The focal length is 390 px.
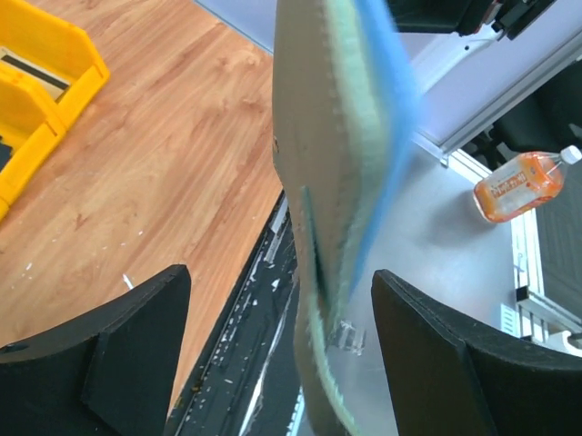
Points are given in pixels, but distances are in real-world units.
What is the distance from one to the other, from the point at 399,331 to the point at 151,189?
1.554 ft

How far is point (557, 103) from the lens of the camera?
7.380ft

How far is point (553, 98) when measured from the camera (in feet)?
7.472

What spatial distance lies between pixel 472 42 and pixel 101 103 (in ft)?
1.650

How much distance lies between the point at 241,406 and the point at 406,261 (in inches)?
14.99

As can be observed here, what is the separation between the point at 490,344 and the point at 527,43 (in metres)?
0.812

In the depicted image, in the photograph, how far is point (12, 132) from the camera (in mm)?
470

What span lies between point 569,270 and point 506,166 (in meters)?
2.394

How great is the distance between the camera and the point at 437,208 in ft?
2.640

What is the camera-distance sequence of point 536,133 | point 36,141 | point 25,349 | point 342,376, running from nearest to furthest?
point 25,349
point 36,141
point 342,376
point 536,133

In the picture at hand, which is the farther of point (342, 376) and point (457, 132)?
point (457, 132)

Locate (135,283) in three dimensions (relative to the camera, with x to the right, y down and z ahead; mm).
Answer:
(-184, 78, 457)

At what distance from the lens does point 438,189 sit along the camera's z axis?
0.841 m

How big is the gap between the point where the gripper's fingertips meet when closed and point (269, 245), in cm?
42.3

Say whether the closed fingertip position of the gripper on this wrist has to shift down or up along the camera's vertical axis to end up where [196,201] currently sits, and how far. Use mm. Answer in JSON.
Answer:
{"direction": "up", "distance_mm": 44}

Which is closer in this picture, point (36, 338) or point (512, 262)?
point (36, 338)

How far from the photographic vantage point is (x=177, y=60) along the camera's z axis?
2.168 feet

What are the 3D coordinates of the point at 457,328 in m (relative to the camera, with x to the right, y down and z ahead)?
(0.037, 0.025, 0.088)

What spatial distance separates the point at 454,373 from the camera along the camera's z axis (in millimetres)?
76

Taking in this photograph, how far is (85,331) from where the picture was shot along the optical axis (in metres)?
0.081

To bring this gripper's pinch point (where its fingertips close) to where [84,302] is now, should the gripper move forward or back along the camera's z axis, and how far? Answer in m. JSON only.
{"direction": "forward", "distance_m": 0.273}

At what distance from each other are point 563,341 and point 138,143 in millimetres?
842

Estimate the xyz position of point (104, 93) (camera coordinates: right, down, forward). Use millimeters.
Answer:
(-272, -182, 561)

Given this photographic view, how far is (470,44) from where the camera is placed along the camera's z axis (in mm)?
497

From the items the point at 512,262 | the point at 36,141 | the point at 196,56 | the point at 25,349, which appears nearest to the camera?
the point at 25,349

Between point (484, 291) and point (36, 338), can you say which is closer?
point (36, 338)

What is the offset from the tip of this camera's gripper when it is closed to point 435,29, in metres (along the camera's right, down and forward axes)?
(0.071, -0.106, 0.032)
